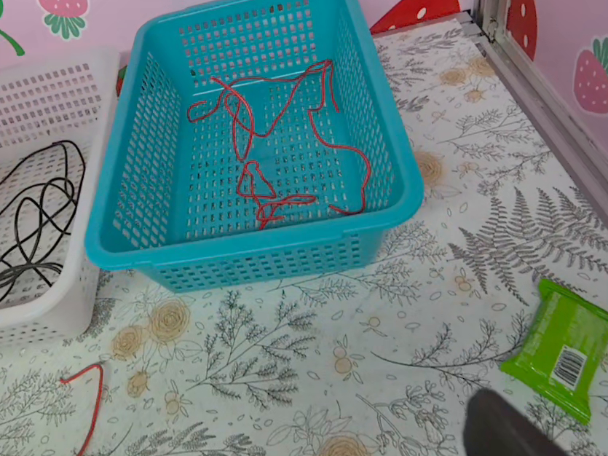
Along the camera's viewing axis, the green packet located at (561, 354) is 38.8 cm out.
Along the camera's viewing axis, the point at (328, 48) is 60.3 cm out.
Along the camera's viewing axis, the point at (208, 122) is 59.6 cm out.
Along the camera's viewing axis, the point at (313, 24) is 58.7 cm out.
